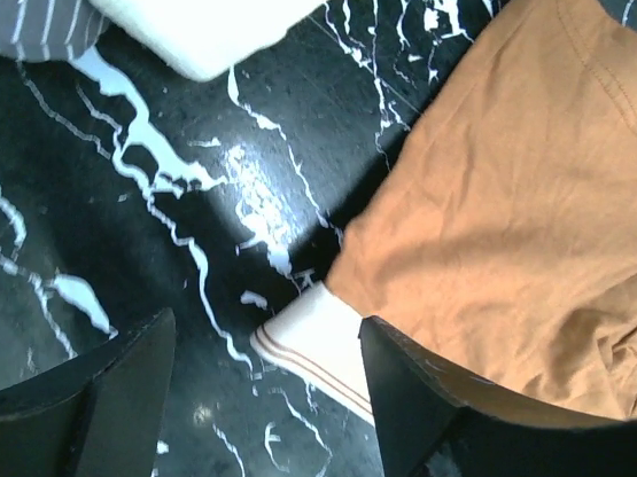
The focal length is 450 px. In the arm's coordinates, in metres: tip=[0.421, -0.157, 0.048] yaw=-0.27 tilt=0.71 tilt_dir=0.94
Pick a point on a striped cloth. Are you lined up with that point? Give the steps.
Striped cloth: pixel (23, 24)
Where the gripper would land if lowered straight down: (246, 300)
Offset right in the image ≈ -0.066 m
Offset up in the image ≈ 0.086 m
Image right, in the arm's axes = (cos(yaw), sin(yaw)) = (cos(-0.27), sin(-0.27)) = (0.964, -0.267)
Image up, in the arm's axes = (-sin(yaw), cos(yaw)) = (0.267, 0.964)
Move = offset right * image right + offset up * image up = -0.066 * (0.964, -0.267) + 0.086 * (0.267, 0.964) = (-0.041, 0.101) m
New position = tip + move = (0.421, -0.157) + (-0.041, 0.101) = (0.380, -0.056) m
Length of the move = sqrt((-0.041)^2 + 0.101^2) = 0.109 m
Lined up (within 0.02 m)? 0.109 >= 0.02, so no
